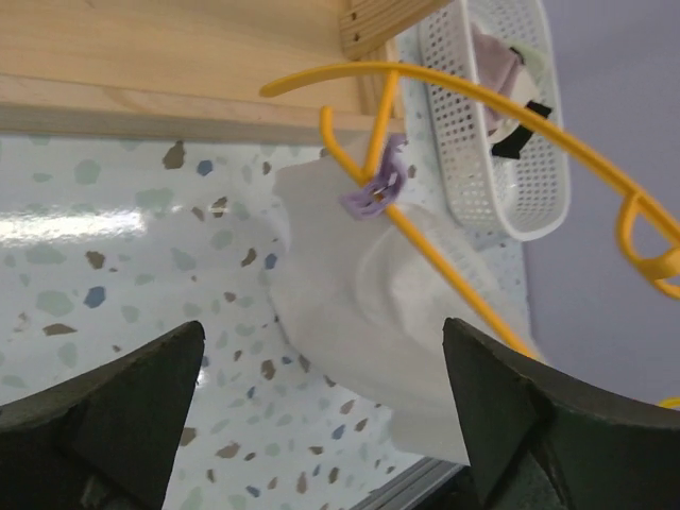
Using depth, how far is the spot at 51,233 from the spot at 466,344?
distance from the spot at 51,233 to the spot at 466,344 is roughly 28.4cm

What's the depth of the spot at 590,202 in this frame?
The range from the camera to the spot at 590,202 is 64.0cm.

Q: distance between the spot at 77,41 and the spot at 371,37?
As the crow flies, the spot at 77,41 to the spot at 371,37 is 26.4cm.

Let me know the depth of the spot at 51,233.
The range from the camera to the spot at 51,233 is 27.5cm.

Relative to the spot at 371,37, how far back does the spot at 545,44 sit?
The depth of the spot at 545,44 minus the depth of the spot at 371,37 comes out to 19.5cm.

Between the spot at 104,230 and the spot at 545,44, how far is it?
Measured point to point, the spot at 545,44 and the spot at 104,230 are 64.8cm apart.

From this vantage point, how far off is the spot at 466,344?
The spot at 466,344 sits 11.9cm from the camera.

